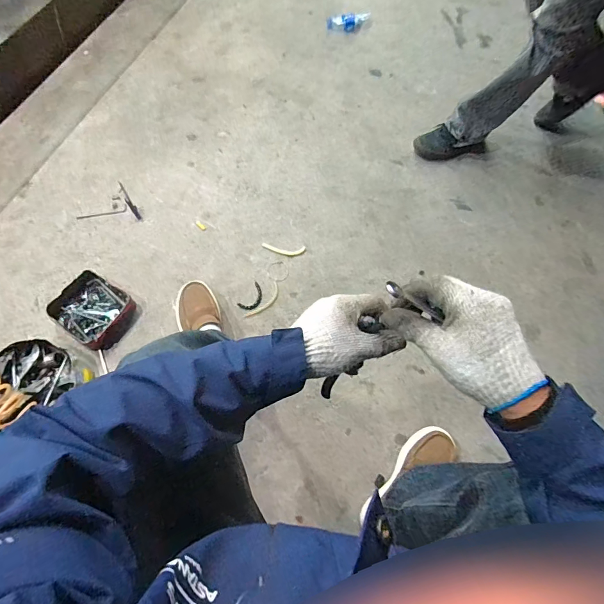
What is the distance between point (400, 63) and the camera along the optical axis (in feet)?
4.354

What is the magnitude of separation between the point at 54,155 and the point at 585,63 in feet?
5.342

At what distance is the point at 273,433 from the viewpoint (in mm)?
886

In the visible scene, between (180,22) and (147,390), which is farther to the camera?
(180,22)

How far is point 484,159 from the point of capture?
120.0 cm

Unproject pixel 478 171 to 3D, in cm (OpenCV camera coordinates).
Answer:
(54.1, -41.1, 117.8)

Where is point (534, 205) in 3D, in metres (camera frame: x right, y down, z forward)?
(0.698, -0.302, 1.178)

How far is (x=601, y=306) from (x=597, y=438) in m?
0.906

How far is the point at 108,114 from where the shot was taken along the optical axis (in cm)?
111.7

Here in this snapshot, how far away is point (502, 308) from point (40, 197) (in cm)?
117.5

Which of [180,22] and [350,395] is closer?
[350,395]

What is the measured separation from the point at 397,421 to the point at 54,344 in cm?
84.0

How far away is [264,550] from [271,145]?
3.619 ft

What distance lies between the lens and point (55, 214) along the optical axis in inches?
38.81

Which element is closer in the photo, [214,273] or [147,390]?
[147,390]

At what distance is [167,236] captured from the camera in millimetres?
1011

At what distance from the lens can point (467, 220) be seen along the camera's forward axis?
1.153 meters

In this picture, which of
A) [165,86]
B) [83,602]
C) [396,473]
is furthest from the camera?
[165,86]

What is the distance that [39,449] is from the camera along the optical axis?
271mm

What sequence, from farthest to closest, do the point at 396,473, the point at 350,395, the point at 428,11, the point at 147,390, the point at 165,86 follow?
1. the point at 428,11
2. the point at 165,86
3. the point at 350,395
4. the point at 396,473
5. the point at 147,390

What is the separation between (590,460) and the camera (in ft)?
1.121

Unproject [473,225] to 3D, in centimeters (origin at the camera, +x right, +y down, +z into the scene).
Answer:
(50.5, -23.7, 114.8)

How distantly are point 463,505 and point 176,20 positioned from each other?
5.507 ft
